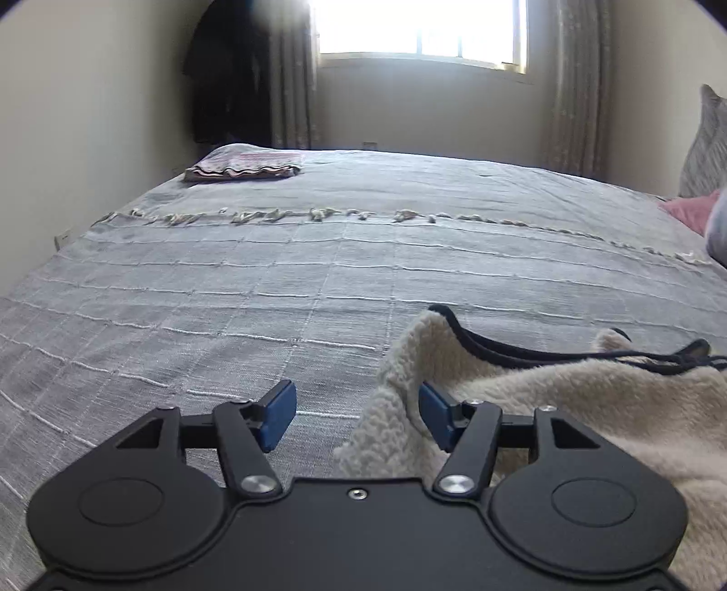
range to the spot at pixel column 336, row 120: 186.9 centimeters
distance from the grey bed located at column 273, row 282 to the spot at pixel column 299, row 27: 191.7 centimeters
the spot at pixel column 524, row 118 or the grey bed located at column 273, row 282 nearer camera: the grey bed located at column 273, row 282
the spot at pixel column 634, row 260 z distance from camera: 42.4 centimeters
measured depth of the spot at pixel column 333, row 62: 166.3 centimeters
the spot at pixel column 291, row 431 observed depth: 19.8 centimeters
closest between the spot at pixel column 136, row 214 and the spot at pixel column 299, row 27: the spot at pixel column 136, row 214
